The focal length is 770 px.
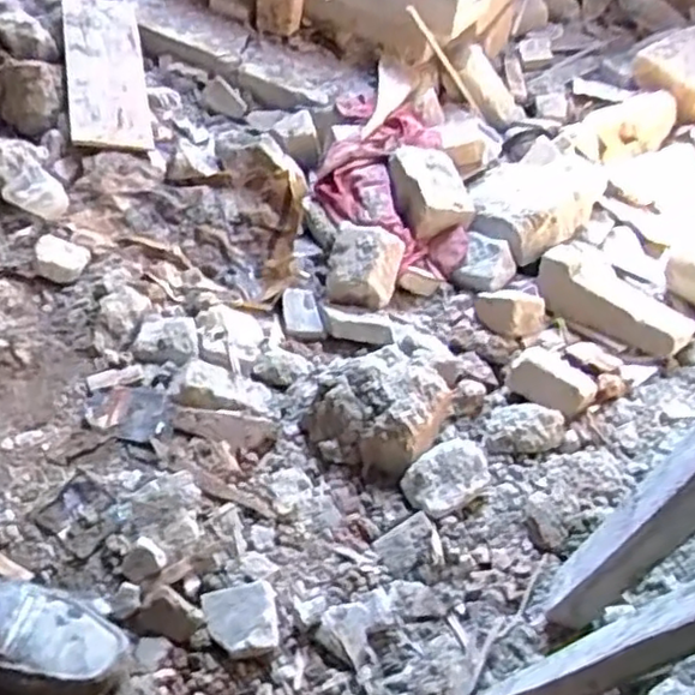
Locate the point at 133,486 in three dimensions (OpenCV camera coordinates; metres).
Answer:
(-0.259, 0.171, 0.939)

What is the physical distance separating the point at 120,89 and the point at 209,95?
165 mm

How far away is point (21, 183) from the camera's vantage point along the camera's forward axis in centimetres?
125.4

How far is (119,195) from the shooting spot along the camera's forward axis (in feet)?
4.267

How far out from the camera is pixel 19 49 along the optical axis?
1474 mm

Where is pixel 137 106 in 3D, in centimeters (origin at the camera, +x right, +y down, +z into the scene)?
(-36.8, -42.1, 142.2)

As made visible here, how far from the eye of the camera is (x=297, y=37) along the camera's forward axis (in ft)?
5.319

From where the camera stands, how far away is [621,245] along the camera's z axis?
4.708 feet

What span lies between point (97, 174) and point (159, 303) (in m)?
0.300

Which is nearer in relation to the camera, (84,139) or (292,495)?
(292,495)

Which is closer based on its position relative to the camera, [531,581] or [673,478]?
[673,478]

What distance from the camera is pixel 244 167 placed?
1.384 meters

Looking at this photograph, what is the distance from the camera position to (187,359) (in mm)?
1055

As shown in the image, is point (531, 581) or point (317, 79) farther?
point (317, 79)

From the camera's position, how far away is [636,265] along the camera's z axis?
4.421 feet

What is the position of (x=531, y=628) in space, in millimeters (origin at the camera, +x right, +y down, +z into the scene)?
(207, 316, 836)

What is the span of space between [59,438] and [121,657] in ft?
1.044

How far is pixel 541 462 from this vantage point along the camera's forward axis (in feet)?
3.276

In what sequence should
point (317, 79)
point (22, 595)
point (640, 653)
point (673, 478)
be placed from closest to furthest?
point (640, 653) < point (673, 478) < point (22, 595) < point (317, 79)

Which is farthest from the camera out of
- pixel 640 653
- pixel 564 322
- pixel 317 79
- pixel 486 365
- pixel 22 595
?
pixel 317 79

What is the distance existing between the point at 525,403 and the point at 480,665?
0.381 m

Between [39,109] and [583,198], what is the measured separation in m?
0.975

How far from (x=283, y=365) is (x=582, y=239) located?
603mm
